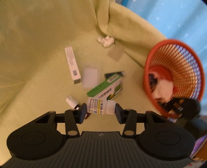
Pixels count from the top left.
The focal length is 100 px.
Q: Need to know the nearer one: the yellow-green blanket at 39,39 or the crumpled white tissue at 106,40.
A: yellow-green blanket
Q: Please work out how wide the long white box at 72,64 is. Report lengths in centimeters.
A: 2.8
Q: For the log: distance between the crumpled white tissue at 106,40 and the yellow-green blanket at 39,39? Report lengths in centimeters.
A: 27.8
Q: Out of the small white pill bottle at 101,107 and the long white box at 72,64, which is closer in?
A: small white pill bottle
